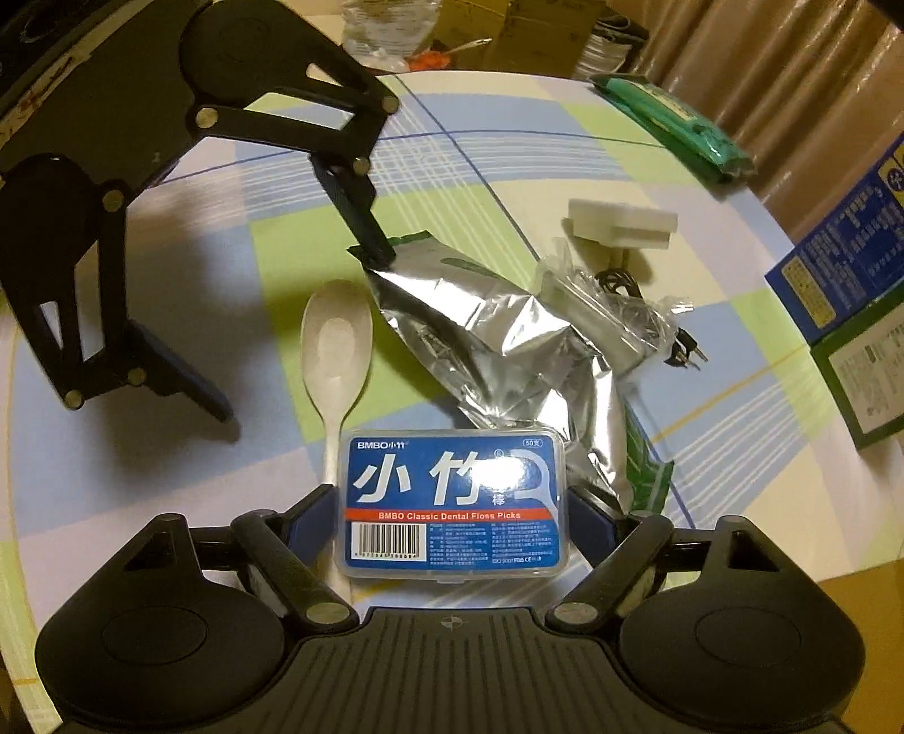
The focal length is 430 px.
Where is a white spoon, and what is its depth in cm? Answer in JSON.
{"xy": [337, 345], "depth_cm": 19.5}
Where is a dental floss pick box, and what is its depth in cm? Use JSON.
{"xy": [452, 503], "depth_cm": 12.2}
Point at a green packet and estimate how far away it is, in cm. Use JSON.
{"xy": [673, 127], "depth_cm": 37.5}
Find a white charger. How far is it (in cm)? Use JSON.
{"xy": [622, 223], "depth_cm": 22.7}
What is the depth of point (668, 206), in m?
0.33
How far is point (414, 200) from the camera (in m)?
0.25
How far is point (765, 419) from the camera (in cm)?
24.9
